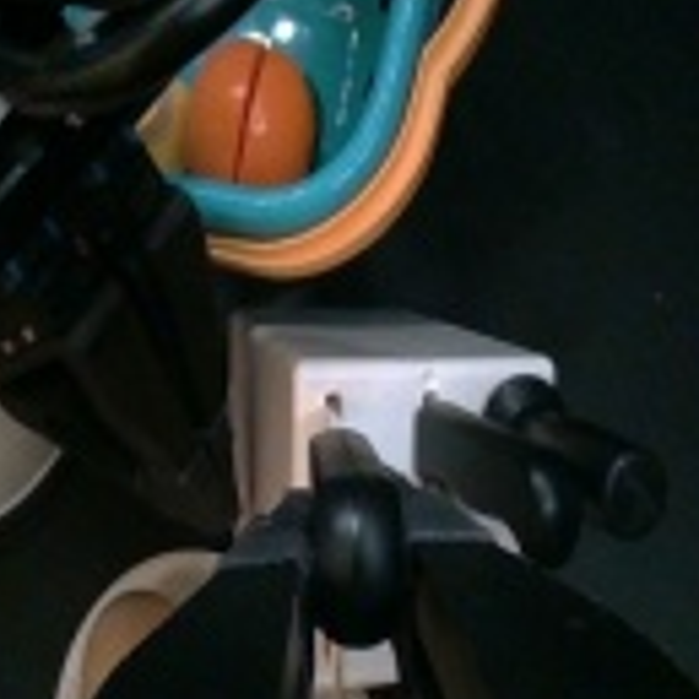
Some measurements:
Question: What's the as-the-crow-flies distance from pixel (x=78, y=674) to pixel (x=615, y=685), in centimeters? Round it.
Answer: 25 cm

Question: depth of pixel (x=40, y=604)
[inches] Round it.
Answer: 13 in

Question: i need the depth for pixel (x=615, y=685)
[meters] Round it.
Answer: 0.08 m

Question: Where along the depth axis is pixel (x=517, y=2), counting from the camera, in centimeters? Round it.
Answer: 43 cm

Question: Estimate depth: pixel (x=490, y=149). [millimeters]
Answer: 406 mm

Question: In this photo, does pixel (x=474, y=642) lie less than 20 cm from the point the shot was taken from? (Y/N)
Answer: Y

